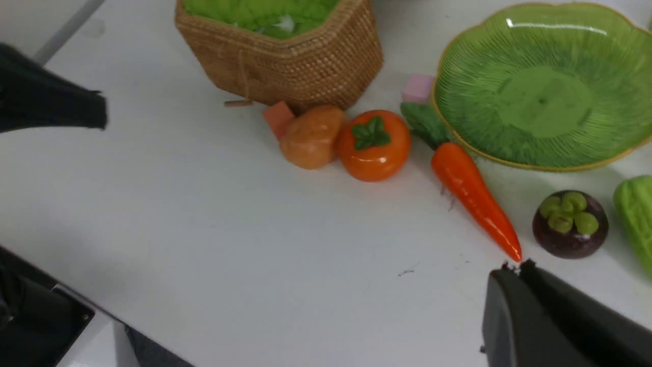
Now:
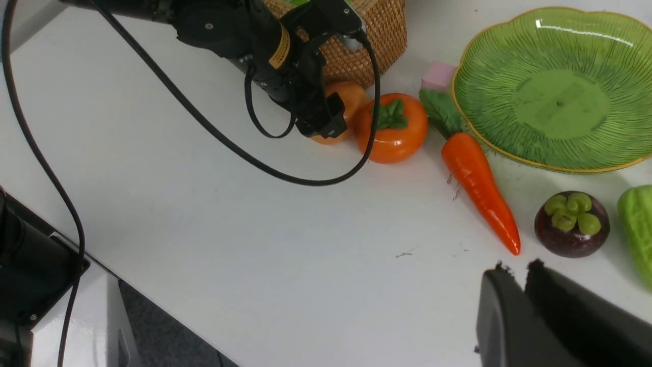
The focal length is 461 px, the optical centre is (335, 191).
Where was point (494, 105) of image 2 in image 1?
[477, 110]
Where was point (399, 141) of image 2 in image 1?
[384, 158]
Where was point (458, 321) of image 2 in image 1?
[467, 337]
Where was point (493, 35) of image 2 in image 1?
[467, 40]
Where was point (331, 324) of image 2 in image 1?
[339, 355]
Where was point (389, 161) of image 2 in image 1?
[377, 178]
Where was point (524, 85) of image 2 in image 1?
[504, 86]
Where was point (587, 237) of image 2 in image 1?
[586, 237]
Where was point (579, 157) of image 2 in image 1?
[569, 154]
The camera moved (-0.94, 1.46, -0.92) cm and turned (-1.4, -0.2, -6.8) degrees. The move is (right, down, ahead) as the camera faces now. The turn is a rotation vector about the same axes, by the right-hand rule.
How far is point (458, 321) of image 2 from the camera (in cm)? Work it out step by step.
In image 1: (467, 337)
Lens distortion: small
Corrected for the turn = (467, 337) rotated by (1.4, 0.2, 6.8) degrees = (450, 339)
Parallax in y = 339 - 321 = 18 px
Pixels from centre = 339 - 191 = 148 px
Depth = (focal length × move down - pixels from centre × move ahead) / parallax = (461 × 1.46 - 148 × (-0.92)) / 18 = (673.06 - (-136.16)) / 18 = 809.22 / 18 = 45.0 cm
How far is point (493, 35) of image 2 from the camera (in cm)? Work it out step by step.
In image 1: (467, 40)
Lens distortion: small
Corrected for the turn = (467, 40) rotated by (1.4, 0.2, 6.8) degrees = (488, 44)
Parallax in y = 44 - 35 = 9 px, too small to triangulate
Depth ≈ 58.9 cm
